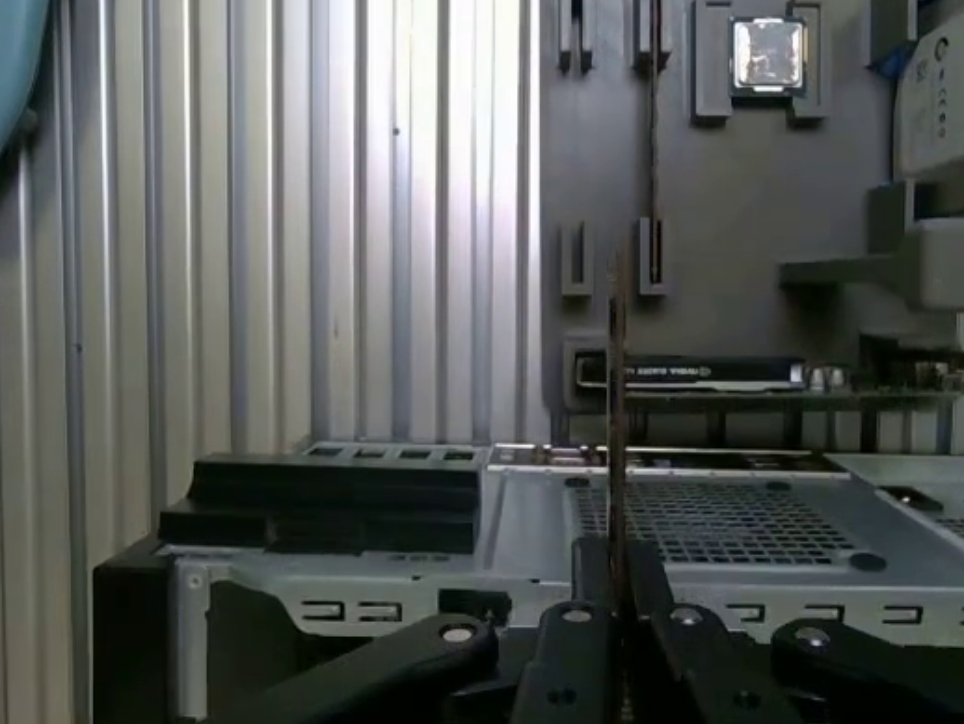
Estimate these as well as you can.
The real-world width of the square processor is close to 3.4 cm.
The z-distance from the camera to the square processor is 34.0 cm.
